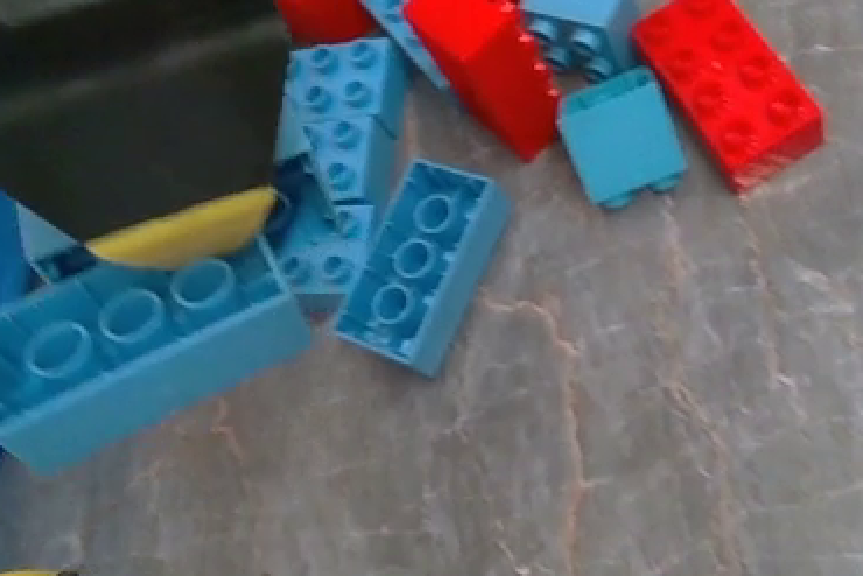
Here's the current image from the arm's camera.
viewer distance to the red lego seen at (x=759, y=122) = 272 millimeters
the red lego seen at (x=759, y=122) est. width = 32 millimeters
sensor-to-light blue brick seen at (x=577, y=8) distance = 292 millimeters
the light-blue plastic brick seen at (x=411, y=292)_width = 35 millimeters
